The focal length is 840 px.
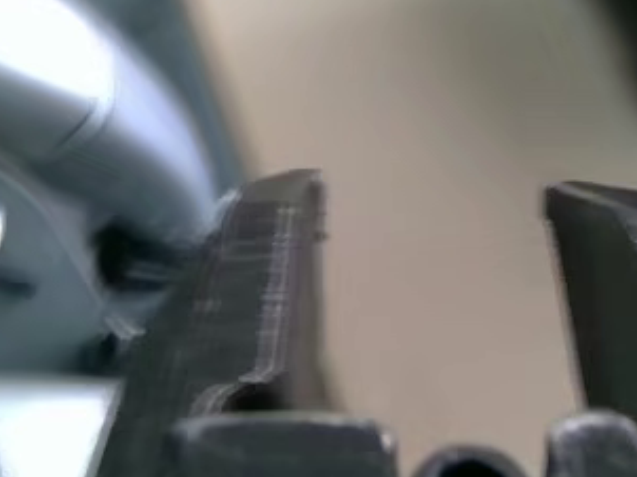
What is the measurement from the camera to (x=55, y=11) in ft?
1.449

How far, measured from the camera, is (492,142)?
0.170 meters

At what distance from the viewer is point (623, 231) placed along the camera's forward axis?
80 millimetres

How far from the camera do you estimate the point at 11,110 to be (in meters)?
0.437

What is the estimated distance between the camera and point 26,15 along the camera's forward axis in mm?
424

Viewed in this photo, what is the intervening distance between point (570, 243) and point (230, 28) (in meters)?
0.111

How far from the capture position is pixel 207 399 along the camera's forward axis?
65 millimetres

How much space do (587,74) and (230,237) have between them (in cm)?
11.7

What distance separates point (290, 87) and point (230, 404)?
0.121 meters

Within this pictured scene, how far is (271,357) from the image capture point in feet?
0.216

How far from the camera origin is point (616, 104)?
170 millimetres

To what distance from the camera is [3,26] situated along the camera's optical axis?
16.27 inches

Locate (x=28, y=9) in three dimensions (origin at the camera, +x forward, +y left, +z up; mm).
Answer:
(425, 144, 116)

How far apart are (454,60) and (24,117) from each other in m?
0.322

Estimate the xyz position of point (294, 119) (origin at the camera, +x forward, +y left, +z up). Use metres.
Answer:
(0.174, 0.005, 0.025)

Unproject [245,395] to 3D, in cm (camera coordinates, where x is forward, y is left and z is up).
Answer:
(6.5, 0.5, -1.2)

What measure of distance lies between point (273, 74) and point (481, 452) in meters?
0.133
